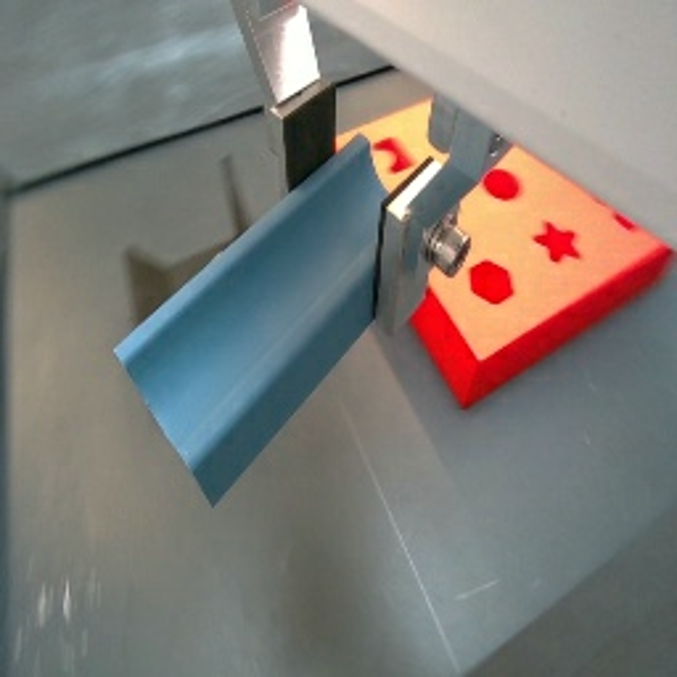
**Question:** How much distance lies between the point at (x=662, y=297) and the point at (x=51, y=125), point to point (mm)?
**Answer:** It's about 639 millimeters.

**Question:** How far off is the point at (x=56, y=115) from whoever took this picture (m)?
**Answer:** It's 0.461 meters away.

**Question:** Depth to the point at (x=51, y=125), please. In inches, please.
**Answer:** The point at (x=51, y=125) sits about 18.1 inches away.

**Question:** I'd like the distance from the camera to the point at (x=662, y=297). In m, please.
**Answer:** I'd estimate 0.369 meters.

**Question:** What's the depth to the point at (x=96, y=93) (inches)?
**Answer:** The depth is 18.5 inches.

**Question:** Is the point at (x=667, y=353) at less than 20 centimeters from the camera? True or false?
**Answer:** False.

